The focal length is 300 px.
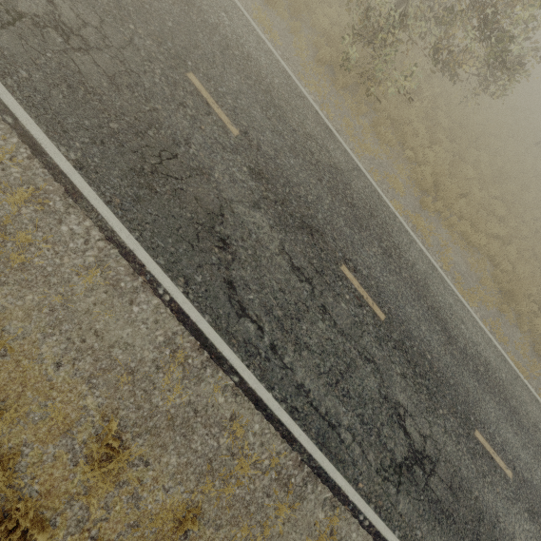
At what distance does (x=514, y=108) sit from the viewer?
20782mm

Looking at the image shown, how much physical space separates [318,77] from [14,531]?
12735 mm

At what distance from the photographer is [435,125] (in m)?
14.4

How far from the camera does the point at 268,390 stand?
5776 millimetres

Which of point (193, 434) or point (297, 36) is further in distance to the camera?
point (297, 36)

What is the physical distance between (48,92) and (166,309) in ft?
14.5

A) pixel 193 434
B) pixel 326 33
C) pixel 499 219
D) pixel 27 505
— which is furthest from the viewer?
pixel 499 219

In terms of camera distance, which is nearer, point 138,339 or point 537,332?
point 138,339

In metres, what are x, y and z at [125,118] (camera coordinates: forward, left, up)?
(6.01, 2.87, 2.99)

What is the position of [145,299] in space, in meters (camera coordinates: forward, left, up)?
(5.31, 2.19, -0.52)

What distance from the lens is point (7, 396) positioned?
4059mm

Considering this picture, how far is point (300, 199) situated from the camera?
7.71 meters

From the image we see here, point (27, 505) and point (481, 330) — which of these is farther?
point (481, 330)

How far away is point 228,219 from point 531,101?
2925 centimetres

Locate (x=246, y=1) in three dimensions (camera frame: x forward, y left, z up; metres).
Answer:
(9.75, 0.76, 8.51)

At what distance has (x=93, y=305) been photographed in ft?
16.1

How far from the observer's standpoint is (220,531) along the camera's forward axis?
4.79 m

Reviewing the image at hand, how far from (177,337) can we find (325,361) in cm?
318

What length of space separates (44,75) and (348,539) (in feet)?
33.9

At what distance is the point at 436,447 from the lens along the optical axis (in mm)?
7344

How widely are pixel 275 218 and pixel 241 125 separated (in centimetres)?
249

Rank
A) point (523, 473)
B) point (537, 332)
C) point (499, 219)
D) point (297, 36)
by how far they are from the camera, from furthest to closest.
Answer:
1. point (499, 219)
2. point (537, 332)
3. point (297, 36)
4. point (523, 473)

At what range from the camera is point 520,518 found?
8.02m
